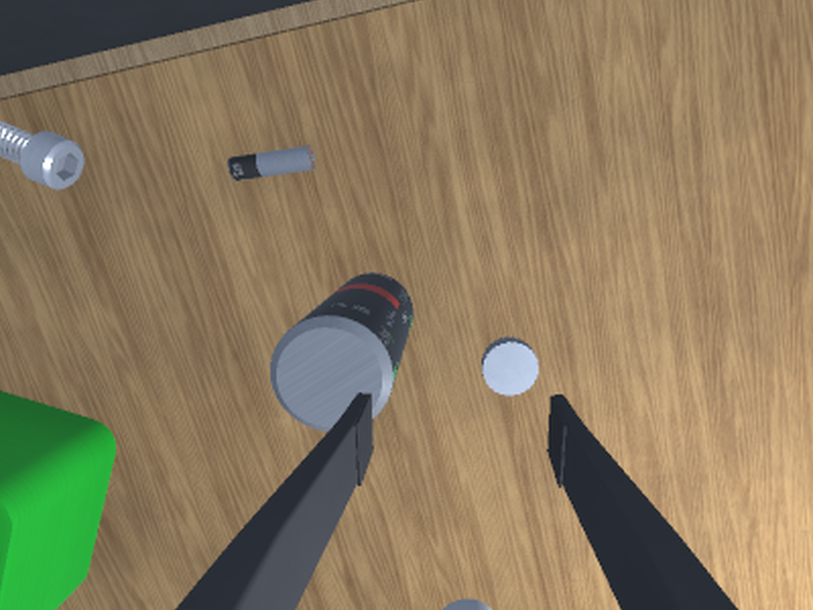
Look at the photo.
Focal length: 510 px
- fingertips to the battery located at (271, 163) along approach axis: 15.8 cm
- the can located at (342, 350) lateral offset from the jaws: left: 5.0 cm
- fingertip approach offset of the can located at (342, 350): 3.7 cm
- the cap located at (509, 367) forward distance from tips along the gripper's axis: 15.9 cm
